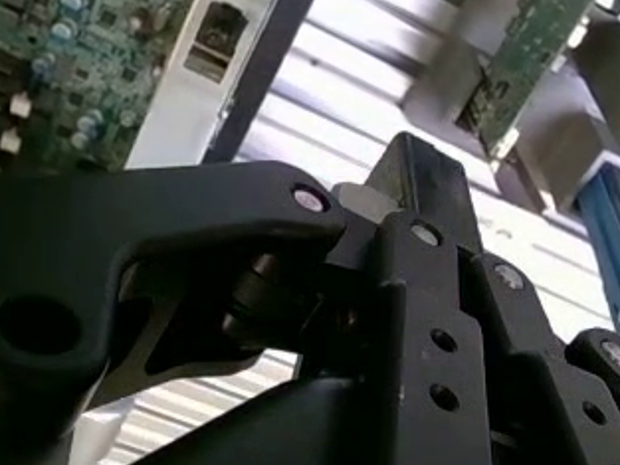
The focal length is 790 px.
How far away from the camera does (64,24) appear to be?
340mm

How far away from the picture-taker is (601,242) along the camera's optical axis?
0.32 m

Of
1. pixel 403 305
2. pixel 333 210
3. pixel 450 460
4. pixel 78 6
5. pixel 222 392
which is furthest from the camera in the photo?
pixel 222 392

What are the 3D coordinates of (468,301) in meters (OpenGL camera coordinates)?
(0.024, -0.011, -0.119)

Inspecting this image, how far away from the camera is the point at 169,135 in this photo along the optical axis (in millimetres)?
205

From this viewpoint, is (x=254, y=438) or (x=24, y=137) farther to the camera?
(x=24, y=137)

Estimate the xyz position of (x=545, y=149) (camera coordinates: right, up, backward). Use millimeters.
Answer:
(116, 41, -375)

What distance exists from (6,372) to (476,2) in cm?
31.4

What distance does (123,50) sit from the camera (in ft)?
1.15

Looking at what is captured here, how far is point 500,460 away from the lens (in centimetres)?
8.8

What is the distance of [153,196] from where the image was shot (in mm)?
97

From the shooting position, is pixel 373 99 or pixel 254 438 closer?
pixel 254 438

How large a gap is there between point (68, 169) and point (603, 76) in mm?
253

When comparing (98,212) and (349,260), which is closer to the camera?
(98,212)

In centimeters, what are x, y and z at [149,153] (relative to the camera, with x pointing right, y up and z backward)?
(-4.1, 2.1, -20.8)

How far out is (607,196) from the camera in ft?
1.07

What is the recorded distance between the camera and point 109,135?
1.236ft

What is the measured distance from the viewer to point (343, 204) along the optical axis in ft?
0.41

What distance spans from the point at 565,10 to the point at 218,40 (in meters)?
0.15

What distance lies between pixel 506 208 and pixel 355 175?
0.267 feet

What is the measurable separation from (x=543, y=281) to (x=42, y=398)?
1.288 feet

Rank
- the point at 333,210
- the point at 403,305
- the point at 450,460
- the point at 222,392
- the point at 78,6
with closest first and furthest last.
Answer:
the point at 450,460 < the point at 403,305 < the point at 333,210 < the point at 78,6 < the point at 222,392

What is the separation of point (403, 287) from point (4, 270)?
0.148 ft
